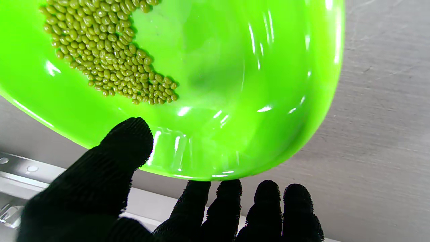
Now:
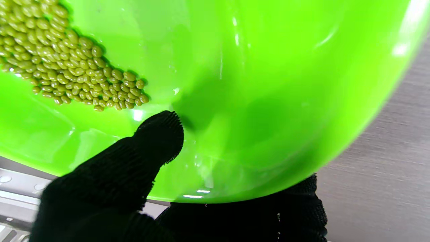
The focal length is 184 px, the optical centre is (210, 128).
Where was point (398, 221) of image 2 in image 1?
[403, 216]
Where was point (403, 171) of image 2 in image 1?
[399, 158]
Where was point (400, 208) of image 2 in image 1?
[403, 200]
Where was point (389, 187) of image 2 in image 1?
[388, 175]
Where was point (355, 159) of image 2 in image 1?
[352, 145]
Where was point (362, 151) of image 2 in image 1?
[358, 136]
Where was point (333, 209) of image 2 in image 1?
[337, 201]
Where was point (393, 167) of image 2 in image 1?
[389, 154]
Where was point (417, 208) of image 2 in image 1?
[419, 200]
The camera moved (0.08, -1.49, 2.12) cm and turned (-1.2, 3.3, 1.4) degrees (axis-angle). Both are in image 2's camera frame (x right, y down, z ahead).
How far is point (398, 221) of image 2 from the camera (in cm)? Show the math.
Same point in image 1: (403, 216)
Lens distortion: too large to triangulate
Depth by eye: about 22.0 cm
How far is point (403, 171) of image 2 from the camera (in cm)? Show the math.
Same point in image 1: (399, 158)
Lens distortion: too large to triangulate
Depth by eye: about 13.6 cm
